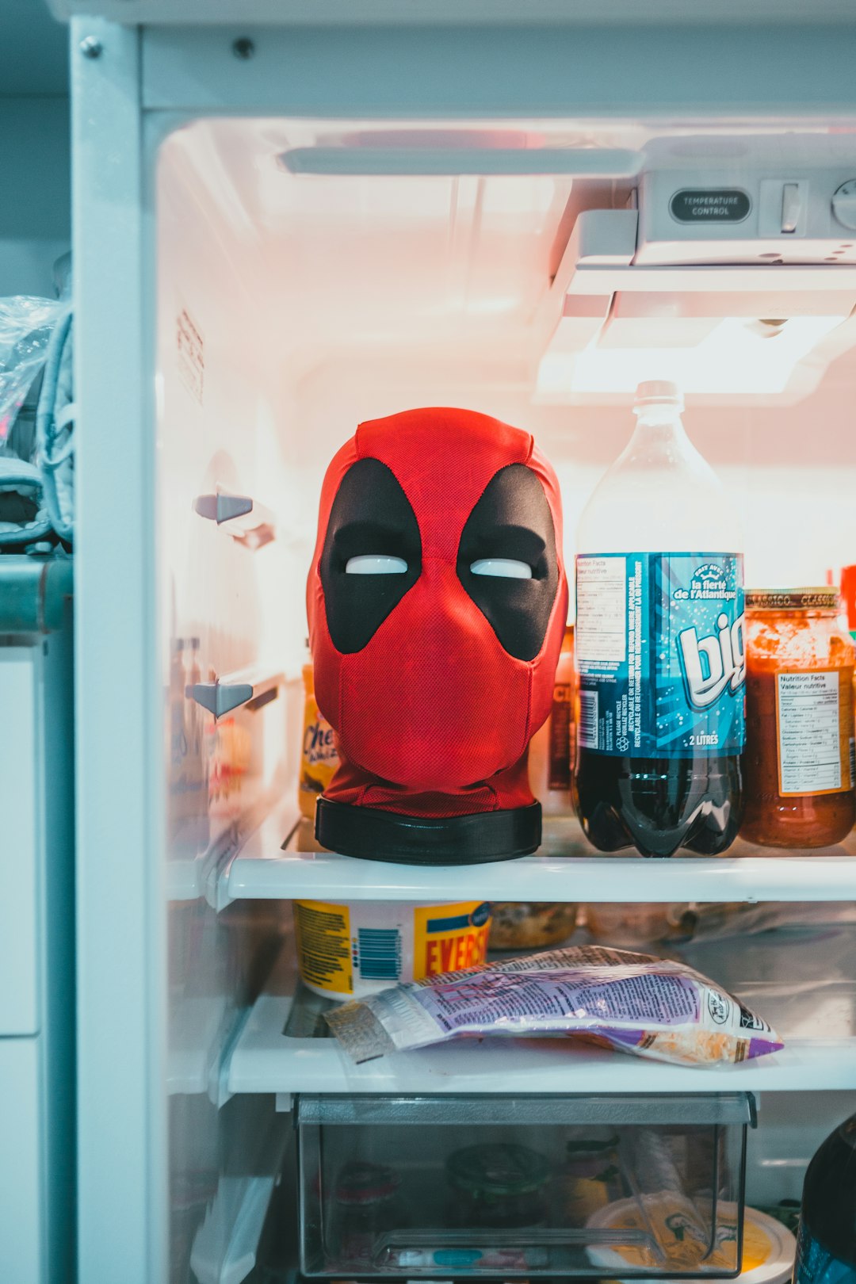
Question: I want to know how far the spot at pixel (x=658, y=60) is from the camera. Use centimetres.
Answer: 63.5 cm

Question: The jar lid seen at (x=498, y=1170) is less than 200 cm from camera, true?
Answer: yep

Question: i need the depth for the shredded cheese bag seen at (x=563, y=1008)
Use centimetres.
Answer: 75.7 cm

